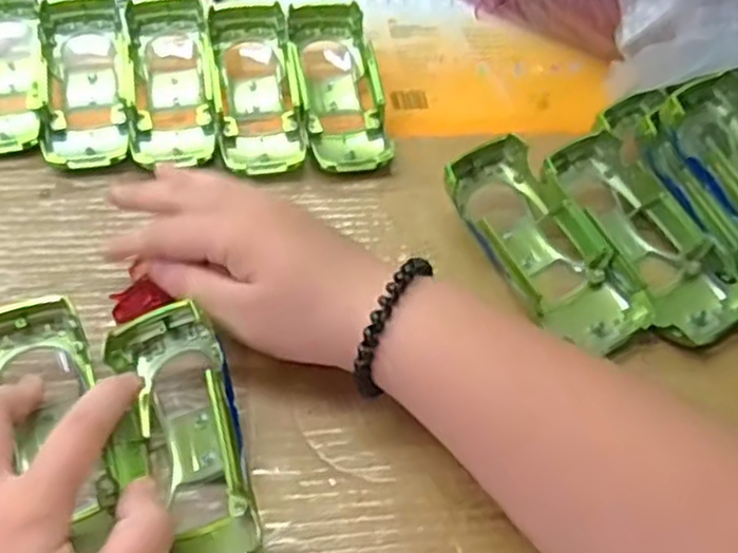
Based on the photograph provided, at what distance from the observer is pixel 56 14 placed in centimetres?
50.9

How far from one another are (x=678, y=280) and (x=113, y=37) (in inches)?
15.39

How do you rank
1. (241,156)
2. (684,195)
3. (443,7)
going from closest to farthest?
(684,195) → (241,156) → (443,7)

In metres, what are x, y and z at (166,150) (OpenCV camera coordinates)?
(-0.125, -0.078, 0.468)

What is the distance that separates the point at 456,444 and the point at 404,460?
0.04m

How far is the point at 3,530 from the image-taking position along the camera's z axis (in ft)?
0.92

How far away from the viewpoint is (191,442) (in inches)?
14.01

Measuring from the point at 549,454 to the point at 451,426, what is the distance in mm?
43

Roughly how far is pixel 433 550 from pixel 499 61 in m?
0.37

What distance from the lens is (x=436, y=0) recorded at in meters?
0.61

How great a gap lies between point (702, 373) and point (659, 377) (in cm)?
2.2

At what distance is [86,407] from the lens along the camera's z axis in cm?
31.2

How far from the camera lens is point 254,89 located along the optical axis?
516mm

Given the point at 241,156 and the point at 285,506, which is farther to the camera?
the point at 241,156

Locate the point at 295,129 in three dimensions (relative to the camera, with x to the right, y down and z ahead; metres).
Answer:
(-0.048, -0.094, 0.489)

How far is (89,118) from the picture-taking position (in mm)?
492

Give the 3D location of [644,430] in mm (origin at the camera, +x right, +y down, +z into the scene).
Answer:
(101, 57, 289)

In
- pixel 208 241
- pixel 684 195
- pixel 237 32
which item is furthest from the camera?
pixel 237 32

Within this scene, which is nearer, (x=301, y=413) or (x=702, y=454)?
(x=702, y=454)

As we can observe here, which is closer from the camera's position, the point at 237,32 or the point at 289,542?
the point at 289,542

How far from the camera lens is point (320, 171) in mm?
470

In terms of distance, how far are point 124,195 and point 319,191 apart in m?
0.12

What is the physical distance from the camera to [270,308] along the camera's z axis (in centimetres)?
34.3
